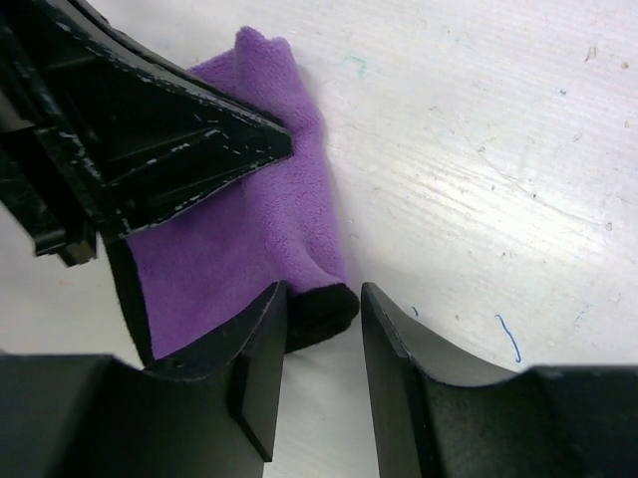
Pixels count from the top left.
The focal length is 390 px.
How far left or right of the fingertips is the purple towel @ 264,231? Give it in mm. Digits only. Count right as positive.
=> -26
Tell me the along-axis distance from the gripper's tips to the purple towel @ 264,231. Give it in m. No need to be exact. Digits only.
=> 0.03
